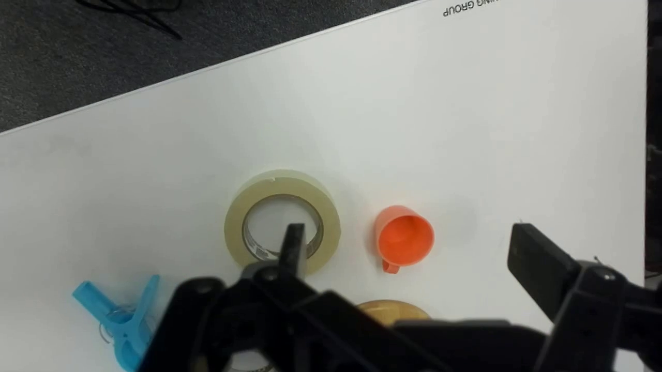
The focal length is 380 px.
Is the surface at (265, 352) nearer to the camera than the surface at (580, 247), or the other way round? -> the surface at (265, 352)
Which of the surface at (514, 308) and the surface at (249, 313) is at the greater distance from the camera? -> the surface at (514, 308)
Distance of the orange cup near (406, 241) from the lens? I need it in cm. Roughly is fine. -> 42 centimetres
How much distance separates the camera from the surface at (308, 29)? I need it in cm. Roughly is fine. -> 106 centimetres
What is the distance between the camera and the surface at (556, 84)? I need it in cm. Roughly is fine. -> 39 centimetres
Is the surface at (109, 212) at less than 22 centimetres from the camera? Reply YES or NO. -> NO
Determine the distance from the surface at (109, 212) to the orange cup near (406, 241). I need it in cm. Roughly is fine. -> 31 centimetres
